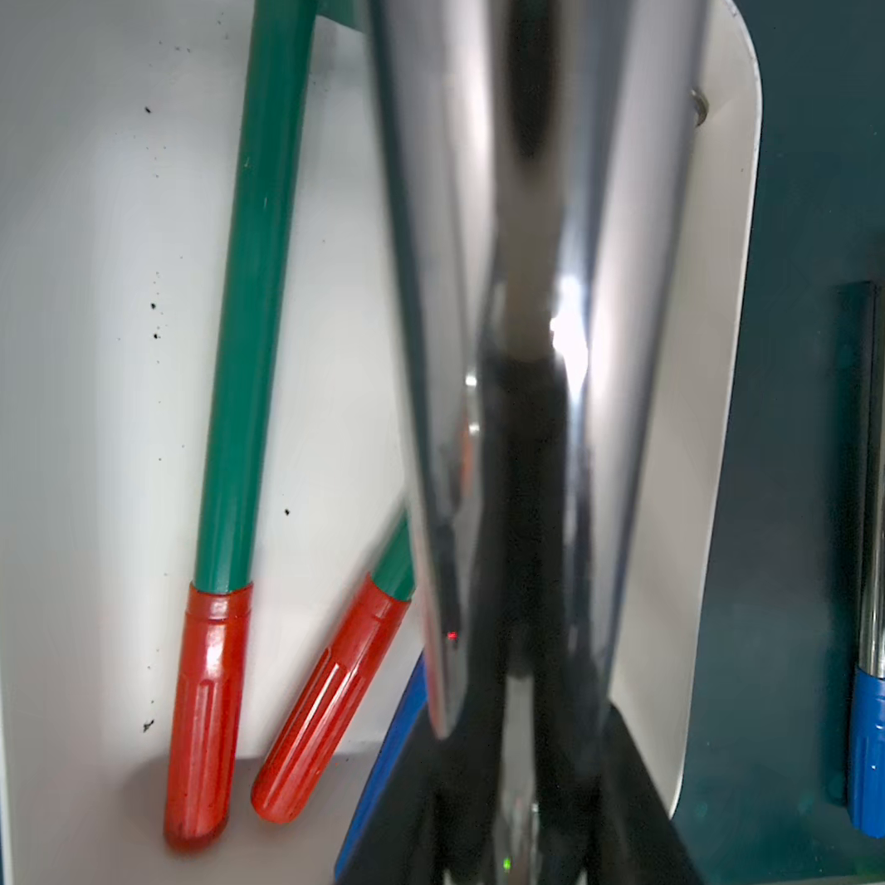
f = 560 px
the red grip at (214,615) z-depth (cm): 23
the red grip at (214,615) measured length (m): 0.11
